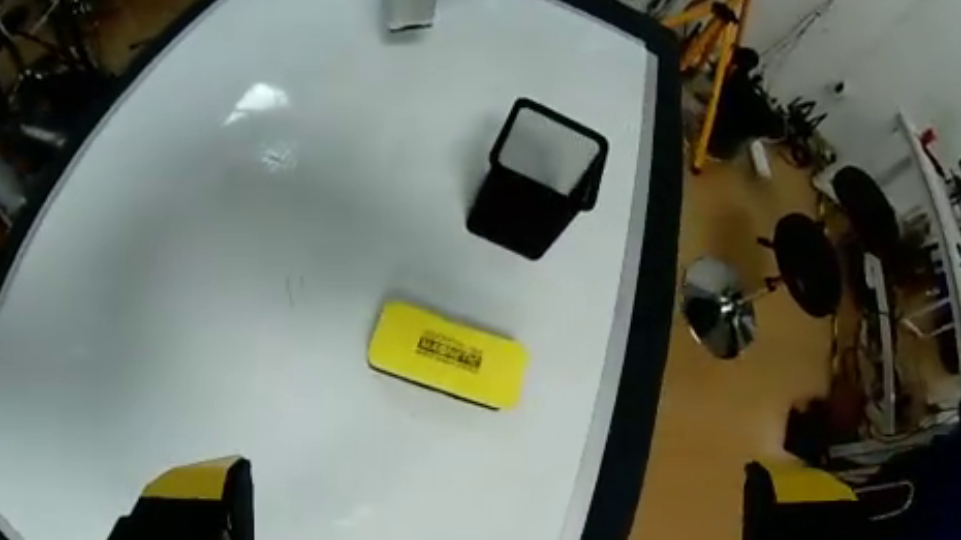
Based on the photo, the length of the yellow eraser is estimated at 11.1 centimeters.
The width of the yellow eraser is 5.0 centimeters.
